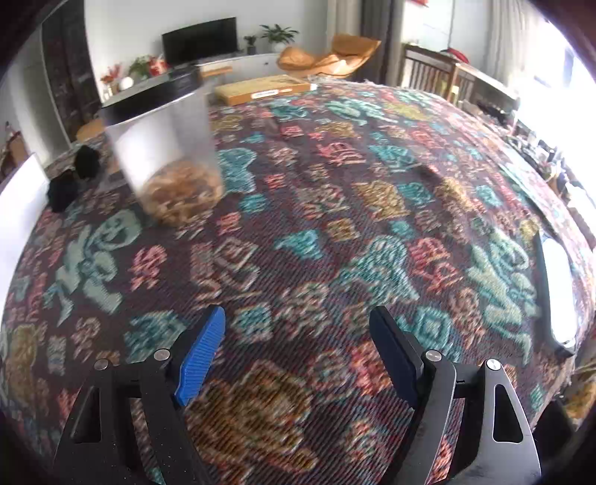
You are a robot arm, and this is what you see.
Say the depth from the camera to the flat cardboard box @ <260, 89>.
36.7 cm
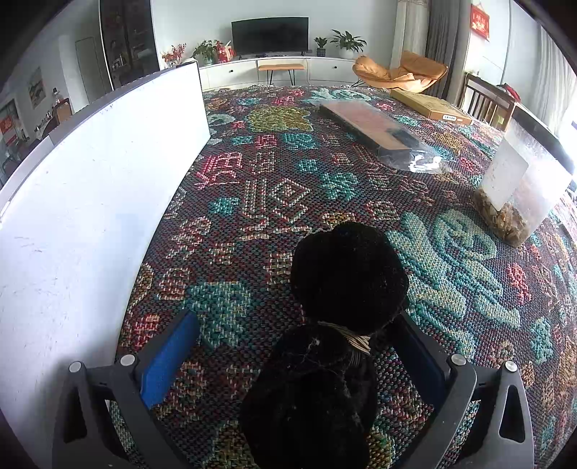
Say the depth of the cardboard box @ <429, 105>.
32.4 cm
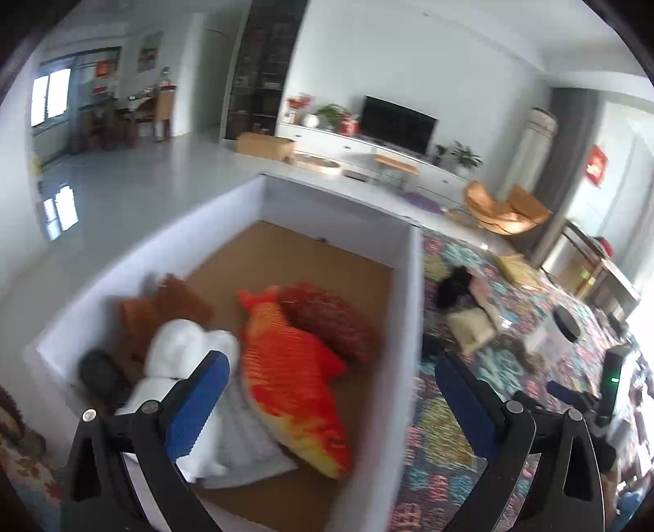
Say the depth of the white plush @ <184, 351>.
15.9 cm
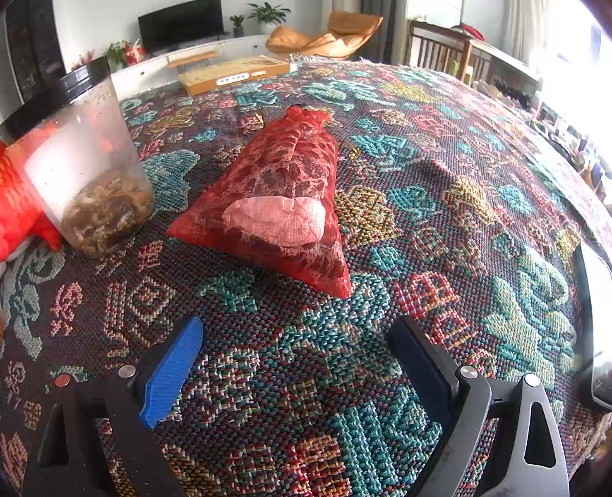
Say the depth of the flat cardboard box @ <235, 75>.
33.6 cm
